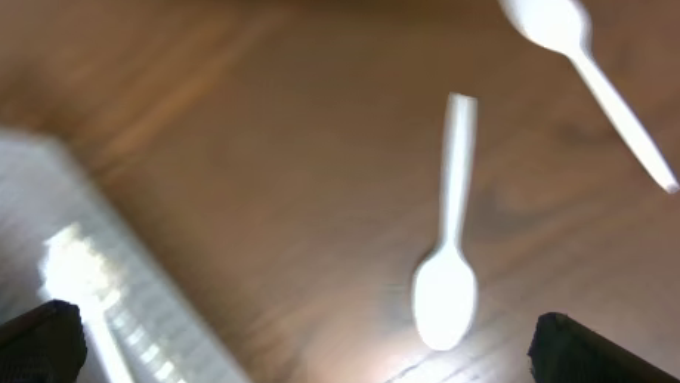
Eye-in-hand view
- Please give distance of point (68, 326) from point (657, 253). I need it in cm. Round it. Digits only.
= 34
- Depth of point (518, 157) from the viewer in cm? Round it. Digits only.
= 32
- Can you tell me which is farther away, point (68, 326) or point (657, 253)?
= point (657, 253)
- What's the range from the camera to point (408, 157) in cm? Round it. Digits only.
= 33
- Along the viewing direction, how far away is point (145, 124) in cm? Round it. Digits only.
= 35
